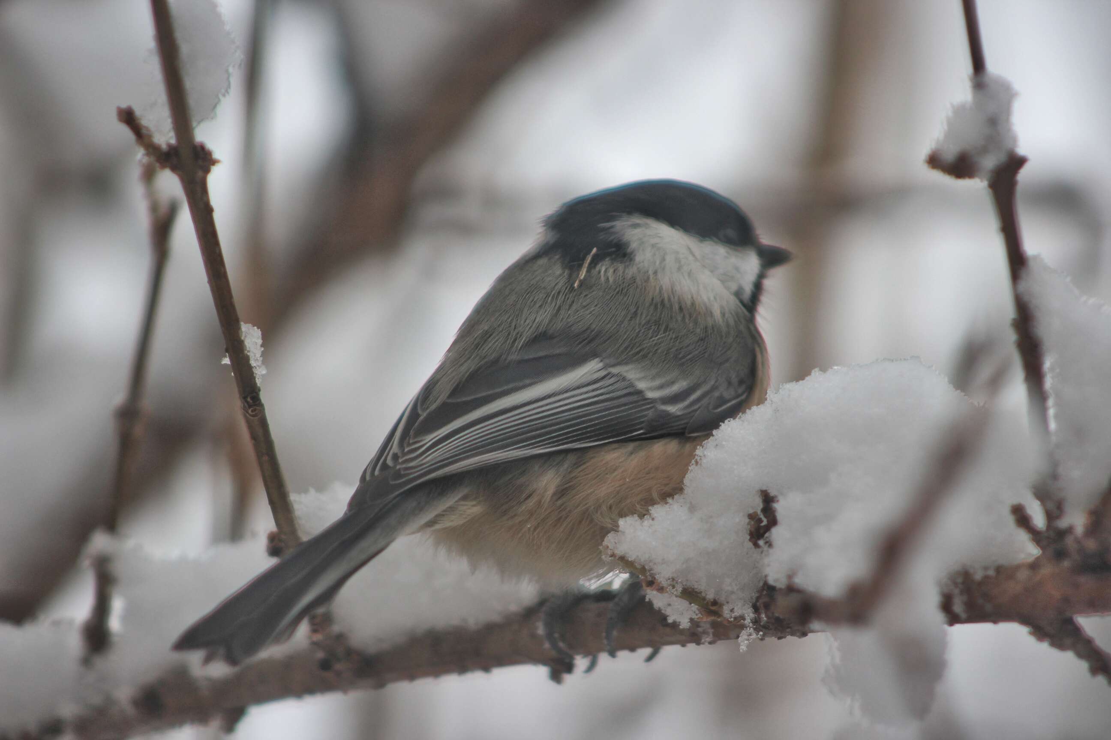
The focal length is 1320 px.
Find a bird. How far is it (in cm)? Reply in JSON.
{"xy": [551, 406], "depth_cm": 23.1}
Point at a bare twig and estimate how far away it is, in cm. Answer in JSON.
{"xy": [130, 405], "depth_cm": 21.3}
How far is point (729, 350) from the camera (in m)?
0.26
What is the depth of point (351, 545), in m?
0.20
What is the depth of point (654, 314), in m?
0.26
